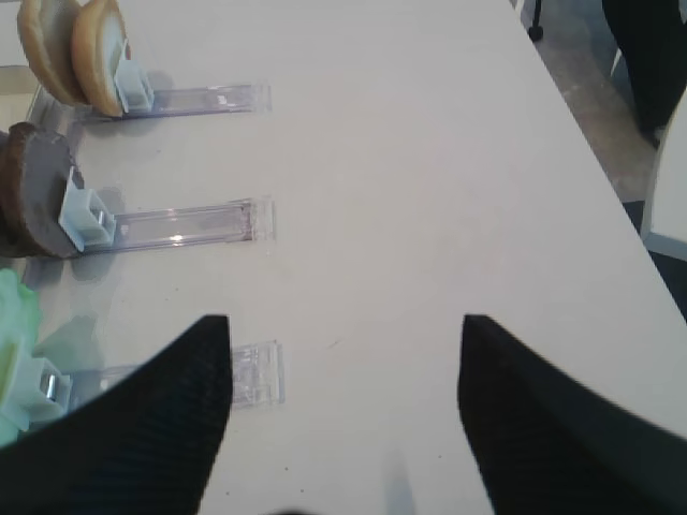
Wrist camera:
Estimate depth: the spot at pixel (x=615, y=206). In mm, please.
Its depth is about 382 millimeters.
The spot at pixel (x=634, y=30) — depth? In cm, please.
About 128.2 centimeters.
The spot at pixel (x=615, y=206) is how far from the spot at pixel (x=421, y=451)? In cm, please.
About 23.2 centimeters apart.
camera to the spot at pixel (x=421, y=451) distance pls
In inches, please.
It's about 10.8 inches away.
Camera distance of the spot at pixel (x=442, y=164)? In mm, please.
404 millimeters or so.
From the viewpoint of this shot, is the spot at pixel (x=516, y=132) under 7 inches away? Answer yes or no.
no
